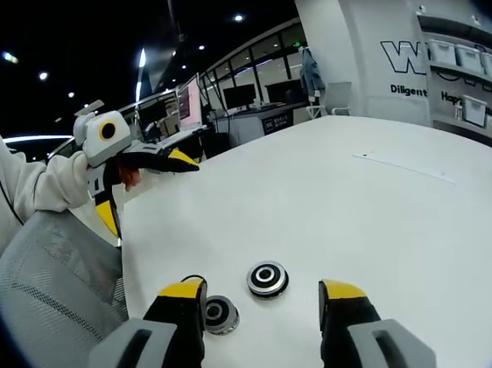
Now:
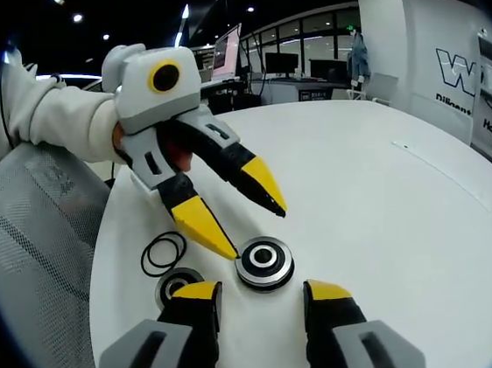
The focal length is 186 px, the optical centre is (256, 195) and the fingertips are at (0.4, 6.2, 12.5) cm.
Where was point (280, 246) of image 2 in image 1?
[276, 265]
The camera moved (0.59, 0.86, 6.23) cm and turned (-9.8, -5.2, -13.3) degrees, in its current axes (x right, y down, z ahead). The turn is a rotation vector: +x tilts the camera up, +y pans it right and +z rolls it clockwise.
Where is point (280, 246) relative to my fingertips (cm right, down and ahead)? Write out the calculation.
Same point in image 1: (276, 265)
Lens distortion: too large to triangulate
Depth by eye ≈ 13.4 cm
Right of the camera = (x - centre x) * depth / focal length = (280 - 256) * 13.4 / 186 = 1.7 cm
Down from the camera = (y - centre y) * depth / focal length = (246 - 195) * 13.4 / 186 = 3.7 cm
From the fingertips = (right, down, depth) - fingertips = (1.7, 3.7, 13.4) - (0.4, 6.2, 12.5) = (1.3, -2.5, 0.9) cm
If I closed now, would that point be between the fingertips? no
